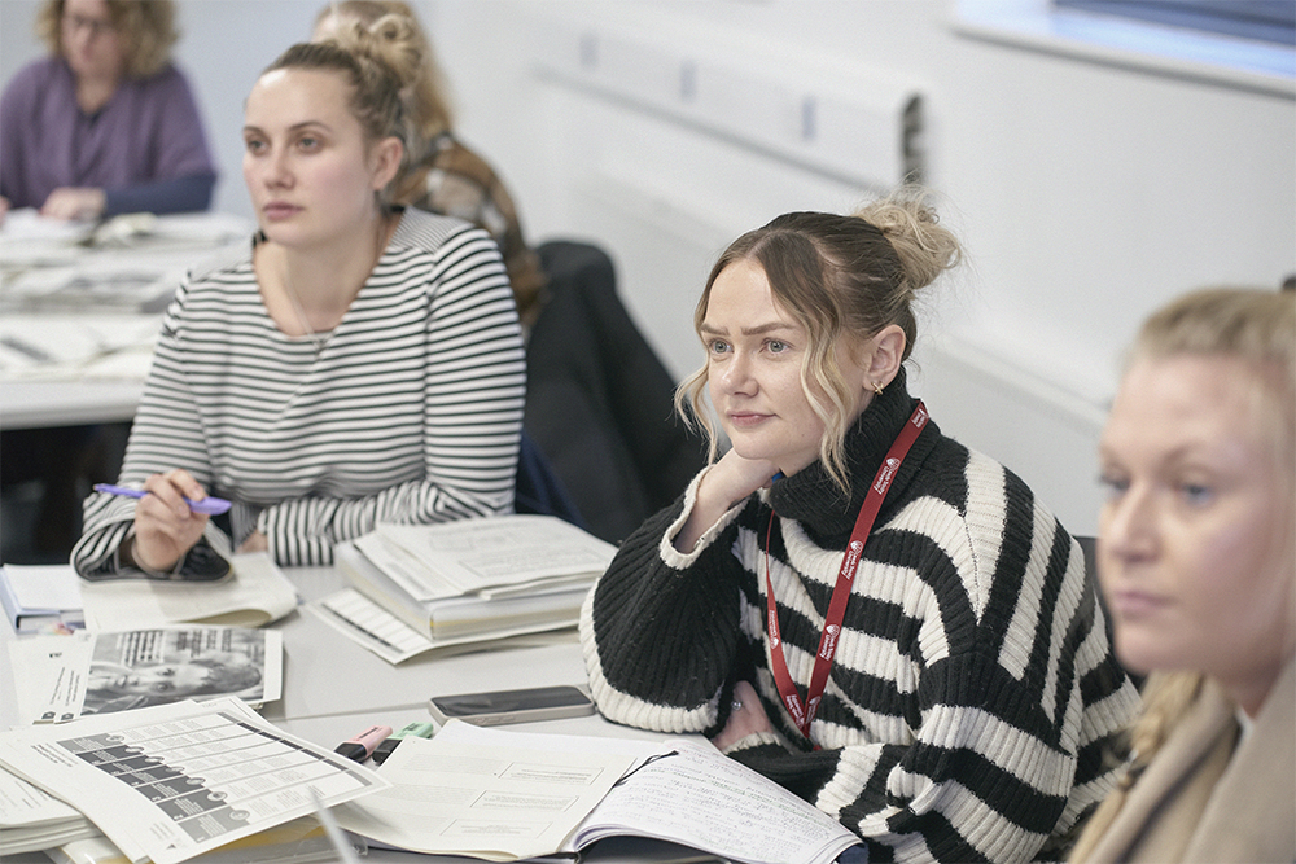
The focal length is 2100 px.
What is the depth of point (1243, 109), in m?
2.336
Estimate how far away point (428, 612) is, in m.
2.017
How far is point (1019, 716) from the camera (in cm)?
167.2
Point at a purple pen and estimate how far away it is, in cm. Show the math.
Pixel: (193, 505)
Edge pixels: (95, 486), (228, 508)
Span in pixels = √((228 - 95)² + (508 - 486)²) = 135 px
True span ≈ 13.7 cm
Depth = focal length × true span / span in pixels = 2100 × 13.7 / 135 = 213.1 cm
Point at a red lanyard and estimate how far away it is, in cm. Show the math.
Pixel: (840, 588)
Edge pixels: (783, 702), (920, 402)
Span in pixels = √((920 - 783)² + (702 - 402)²) = 330 px
True span ≈ 28.1 cm
Depth = focal length × true span / span in pixels = 2100 × 28.1 / 330 = 178.8 cm
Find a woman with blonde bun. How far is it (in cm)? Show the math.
Pixel: (322, 350)
Edge pixels: (220, 575), (419, 70)
Span in pixels = √((419 - 220)² + (575 - 70)²) = 543 px
True span ≈ 60.5 cm
Depth = focal length × true span / span in pixels = 2100 × 60.5 / 543 = 234.0 cm
